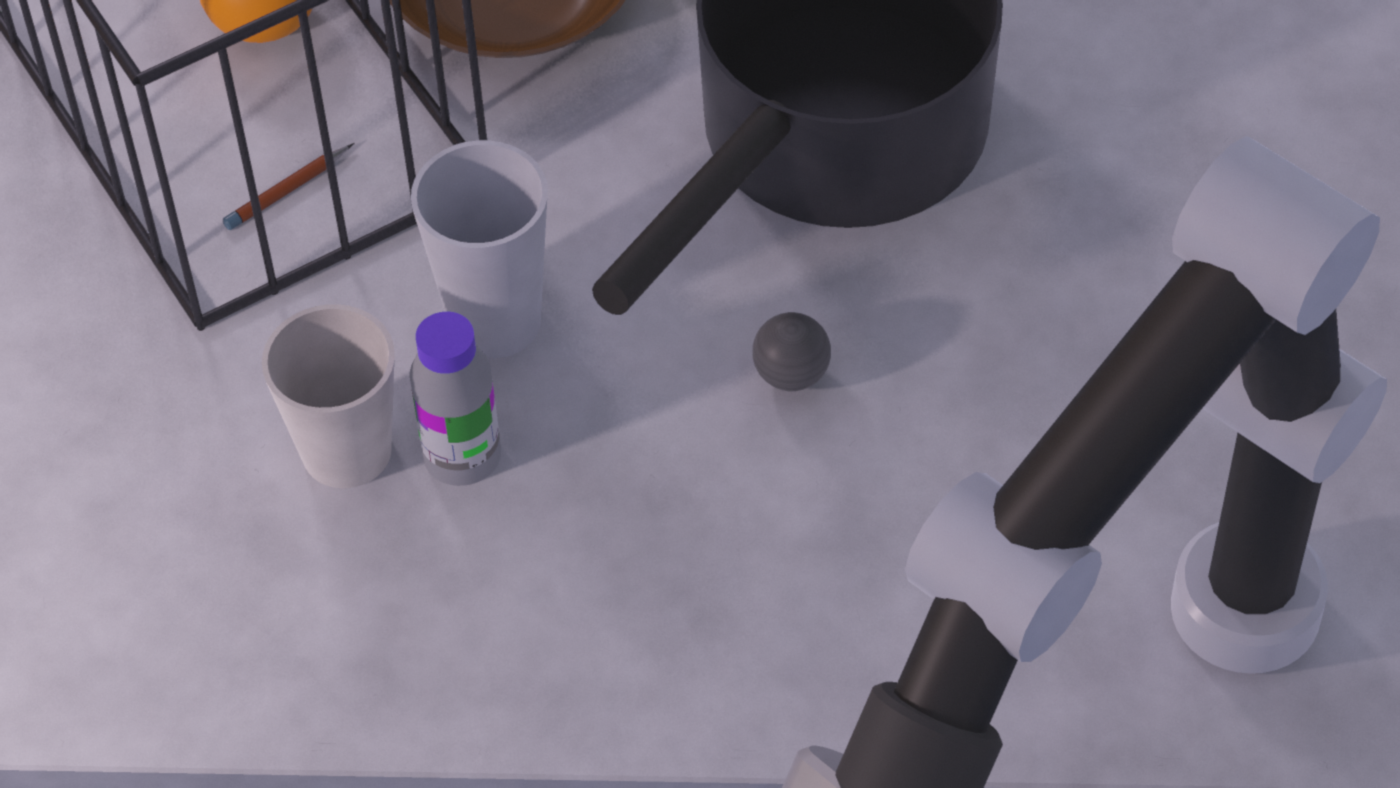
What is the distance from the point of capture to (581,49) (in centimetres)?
190.3

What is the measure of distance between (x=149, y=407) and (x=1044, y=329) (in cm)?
49.2

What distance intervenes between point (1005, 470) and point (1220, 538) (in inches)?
6.18

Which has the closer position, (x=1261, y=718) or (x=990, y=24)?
(x=1261, y=718)

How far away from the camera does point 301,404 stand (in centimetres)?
165.6

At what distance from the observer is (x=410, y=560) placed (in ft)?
5.587

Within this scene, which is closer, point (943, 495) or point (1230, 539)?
point (1230, 539)

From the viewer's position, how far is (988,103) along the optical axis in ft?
5.955

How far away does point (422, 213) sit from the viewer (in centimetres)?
171.1

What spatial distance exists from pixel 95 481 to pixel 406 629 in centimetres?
19.6

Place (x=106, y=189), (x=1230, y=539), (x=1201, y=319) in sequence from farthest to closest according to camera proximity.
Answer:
(x=106, y=189) > (x=1230, y=539) > (x=1201, y=319)

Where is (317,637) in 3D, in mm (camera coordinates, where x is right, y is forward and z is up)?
(-198, 1677, -126)

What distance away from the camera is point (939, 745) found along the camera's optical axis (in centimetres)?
139.8

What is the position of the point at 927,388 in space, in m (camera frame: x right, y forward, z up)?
(0.124, 1.759, 0.003)

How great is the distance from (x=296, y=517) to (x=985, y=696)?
1.526ft

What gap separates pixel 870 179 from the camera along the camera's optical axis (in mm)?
1786

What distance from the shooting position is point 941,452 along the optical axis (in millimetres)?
1735
